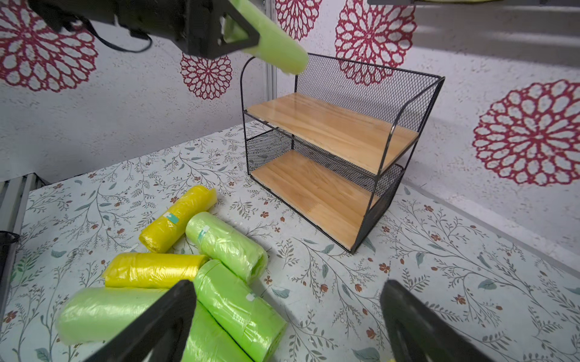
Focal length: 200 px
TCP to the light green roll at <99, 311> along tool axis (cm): 8.7
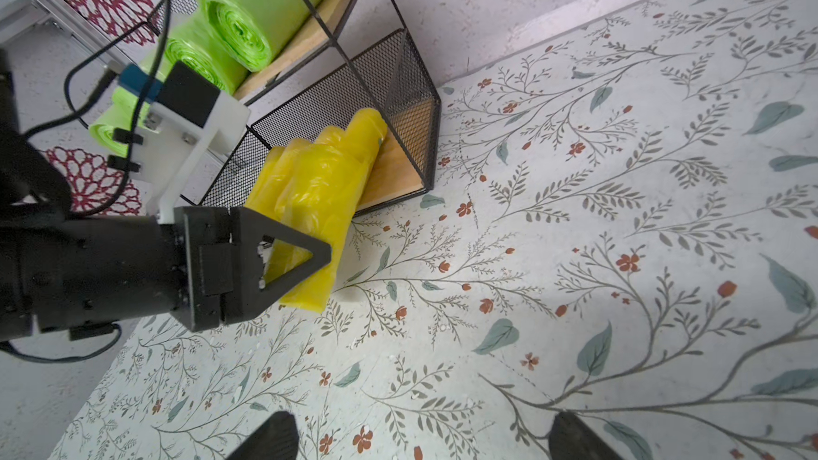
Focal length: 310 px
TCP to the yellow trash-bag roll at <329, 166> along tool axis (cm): 25.1
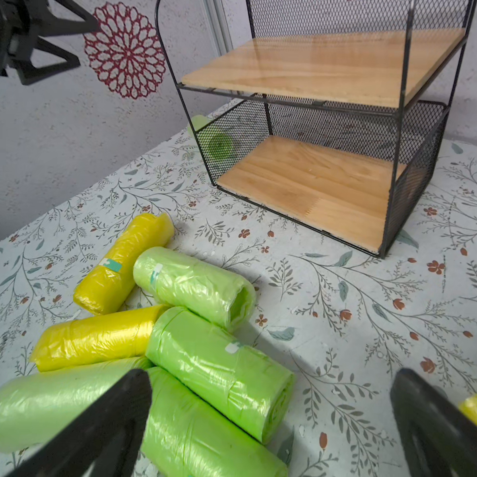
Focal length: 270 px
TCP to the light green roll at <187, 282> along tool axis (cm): 16.4
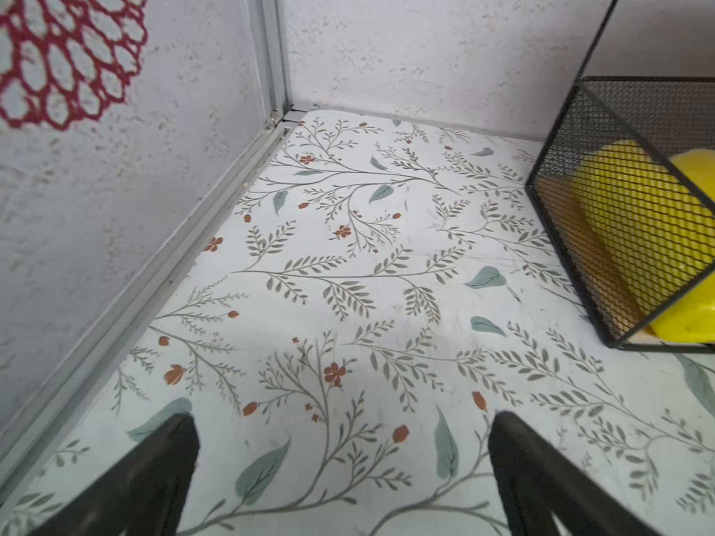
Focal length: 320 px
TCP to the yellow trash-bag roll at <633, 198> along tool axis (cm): 12.4
